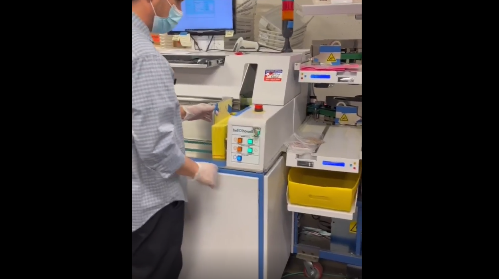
- At what distance from the camera does the clear plastic bag appear? Tell me briefly.
- It's about 3.04m away.
- What distance separates the white latex glove seen at [199, 112] from the camera? Tell me briefly.
- 2.83m.
- Is the white latex glove seen at [199, 112] small enough across to fit a 0.21m opening?
- Yep
- What is the distance between the clear plastic bag seen at [304, 143] and the white latex glove seen at [199, 112], measured point to point? Tell me briefly.
- Estimated: 0.67m.
- what length is the yellow plastic guide
Tell me briefly.
- Probably 0.33m.
